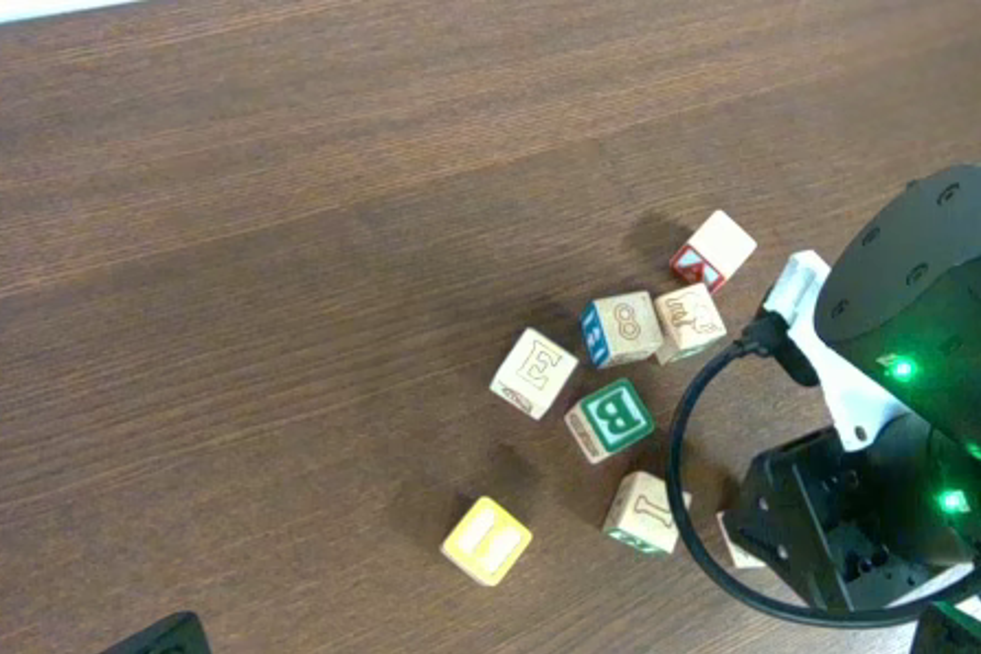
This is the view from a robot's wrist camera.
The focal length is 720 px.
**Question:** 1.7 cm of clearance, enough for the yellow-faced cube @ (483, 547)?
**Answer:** no

